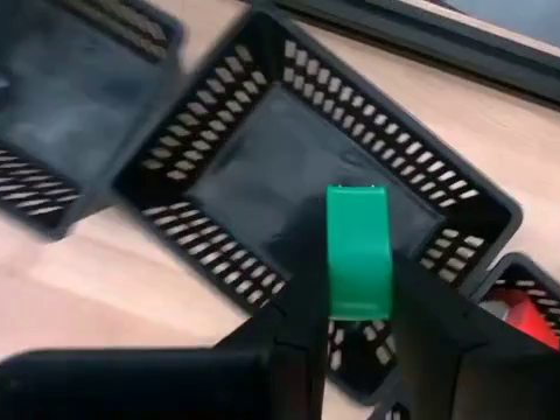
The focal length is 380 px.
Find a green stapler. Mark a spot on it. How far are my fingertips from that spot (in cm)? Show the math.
Where the fingertips would meet: at (362, 274), depth ≈ 10.9 cm
Green stapler: at (358, 252), depth ≈ 10.0 cm
Ahead = object depth − fingertip depth = 10.0 − 10.9 = -0.9 cm
Right of the fingertips ≈ -0.2 cm
Down from the fingertips ≈ -0.7 cm
Straight-line distance = √(ahead² + right² + down²) = √((-0.9)² + (-0.2)² + (-0.7)²) = 1.2 cm
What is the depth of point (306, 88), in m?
0.202
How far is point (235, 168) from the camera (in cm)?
21.5
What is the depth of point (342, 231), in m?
0.103
